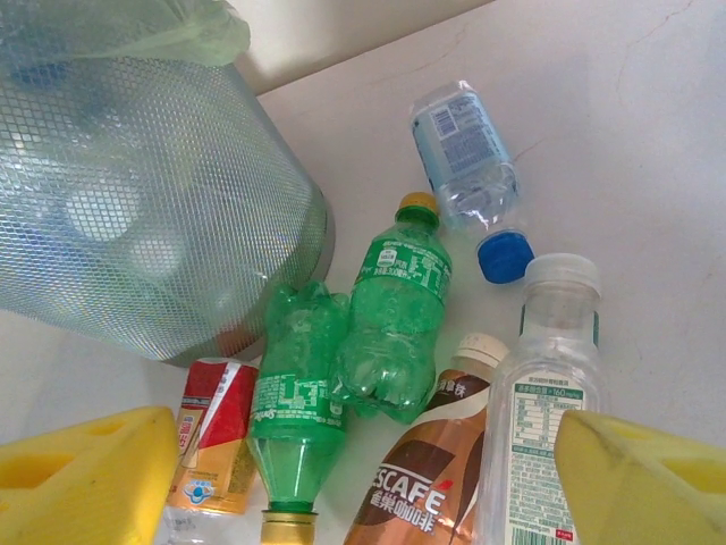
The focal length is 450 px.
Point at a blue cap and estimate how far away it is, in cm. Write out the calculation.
Pixel: (505, 254)
Edge pixels: (481, 269), (528, 246)
Size in pixels = √((528 - 481)² + (269 - 246)²) = 52 px
Physical size ≈ 3.2 cm
Distance from the camera = focal length · physical size / size in pixels = 450 · 3.2 / 52 = 27.7 cm
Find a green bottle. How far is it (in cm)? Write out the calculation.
Pixel: (296, 436)
Edge pixels: (252, 411), (343, 415)
Size in pixels = √((343 - 252)² + (415 - 411)²) = 91 px
Physical size ≈ 5.5 cm
Distance from the camera = focal length · physical size / size in pixels = 450 · 5.5 / 91 = 27.2 cm
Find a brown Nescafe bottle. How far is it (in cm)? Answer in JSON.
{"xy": [420, 502], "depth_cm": 20.4}
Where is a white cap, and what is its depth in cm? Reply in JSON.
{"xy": [553, 267], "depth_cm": 24.5}
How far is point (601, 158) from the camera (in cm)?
31.5
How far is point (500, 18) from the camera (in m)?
0.443
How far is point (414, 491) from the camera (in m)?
0.207
